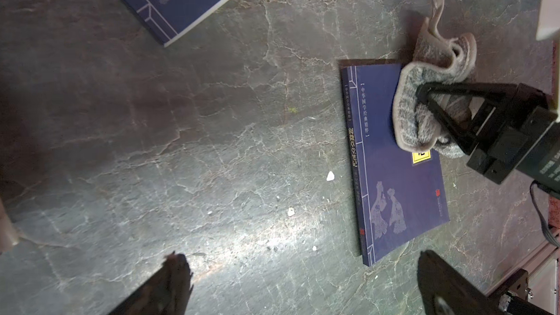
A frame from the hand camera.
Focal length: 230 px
Suppose you trimmed away the right half of the picture. Would most of the dark blue paperback book remain?
Answer:
no
To get closer to the dark blue paperback book, which way should the gripper slide sideways in the camera's view, left or right?
Answer:
right
Suppose the bunched grey fluffy cloth near 409,116 gets bumped rightward in the photo. Does that move it toward the centre?
Answer:
no
